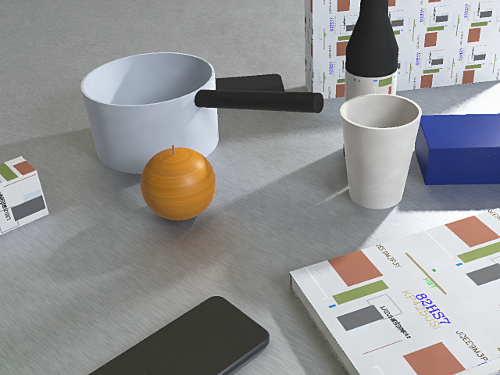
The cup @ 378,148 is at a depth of 0.650 m.
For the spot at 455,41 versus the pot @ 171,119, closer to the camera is the pot @ 171,119.
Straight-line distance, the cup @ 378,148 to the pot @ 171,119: 0.254 m.
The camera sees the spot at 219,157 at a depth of 0.818 m.
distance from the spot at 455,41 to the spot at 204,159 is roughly 0.455 m
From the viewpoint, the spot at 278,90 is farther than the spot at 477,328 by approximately 0.441 m.
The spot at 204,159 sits 0.688 m from the camera.
